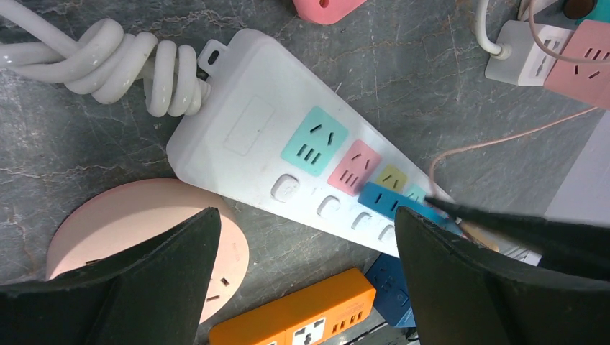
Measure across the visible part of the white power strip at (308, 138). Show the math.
Physical span ≈ 8.0 cm
Opposite edges: (281, 215), (327, 87)
Span in the image = √((327 − 281)² + (215 − 87)²) = 136 px
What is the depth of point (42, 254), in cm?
15.7
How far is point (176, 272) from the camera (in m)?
0.099
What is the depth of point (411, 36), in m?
0.216
